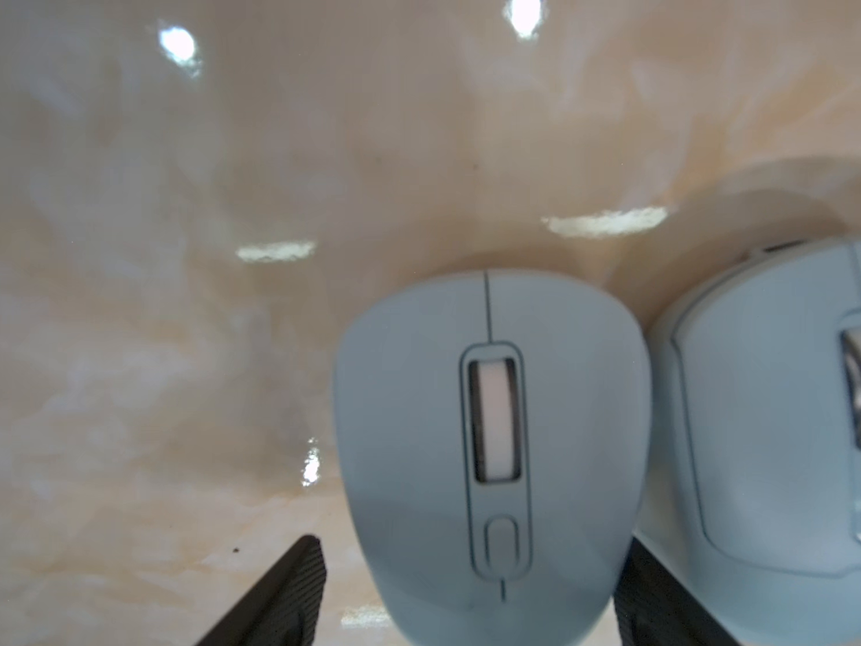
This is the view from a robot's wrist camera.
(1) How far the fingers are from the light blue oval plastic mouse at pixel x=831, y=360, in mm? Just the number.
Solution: 82
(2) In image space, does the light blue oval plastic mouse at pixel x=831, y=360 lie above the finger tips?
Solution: yes
